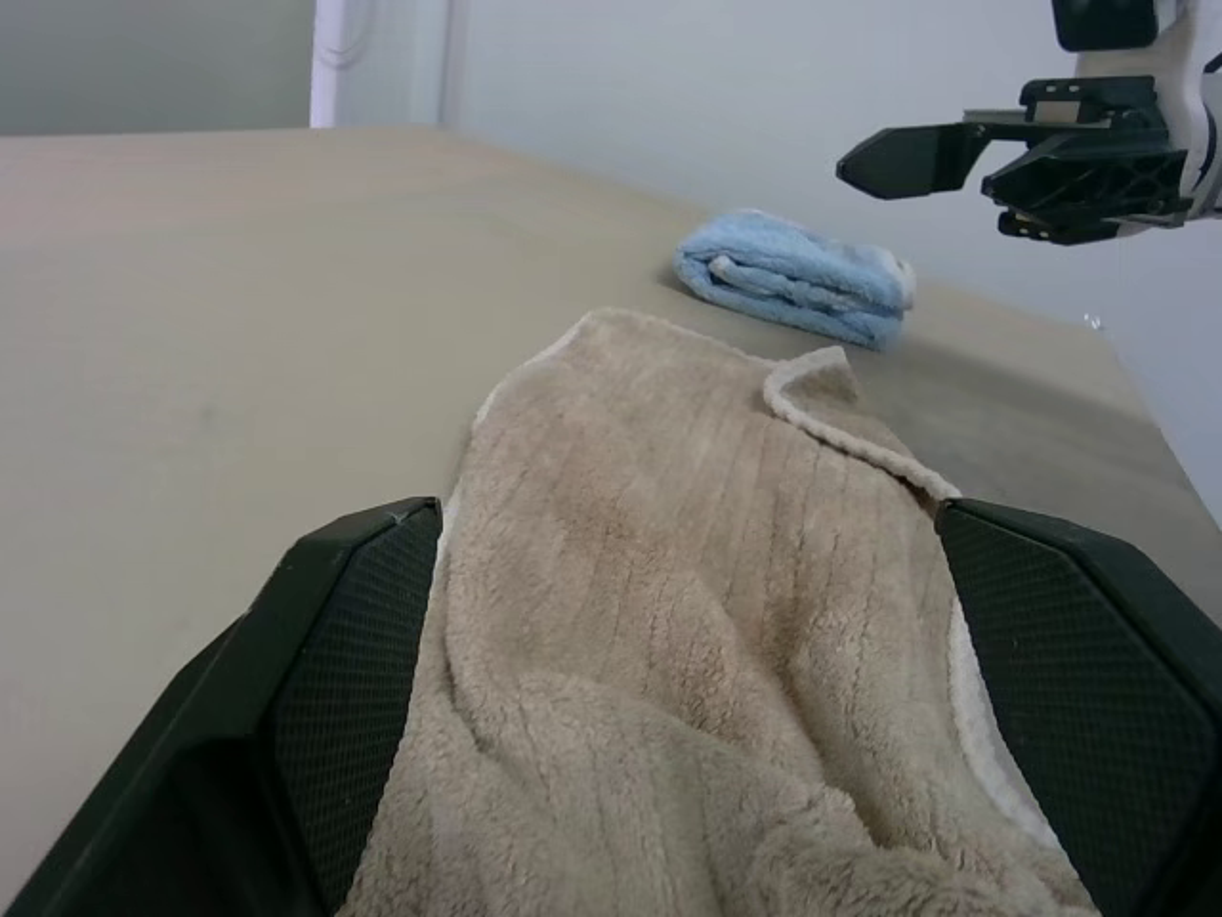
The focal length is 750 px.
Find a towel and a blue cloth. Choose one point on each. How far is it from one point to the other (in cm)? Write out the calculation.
Towel: at (684, 707), depth ≈ 17.1 cm
Blue cloth: at (753, 262), depth ≈ 46.3 cm
Gap across the image ≈ 19.5 cm
Depth gap = 46.3 - 17.1 = 29.2 cm
Distance = √(gap across the image² + depth gap²) = √(19.5² + 29.2²) = 35.1 cm
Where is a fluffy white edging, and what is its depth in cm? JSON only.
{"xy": [833, 362], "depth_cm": 36.1}
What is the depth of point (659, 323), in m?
0.414
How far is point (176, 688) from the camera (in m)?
0.063
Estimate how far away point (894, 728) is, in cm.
15.9
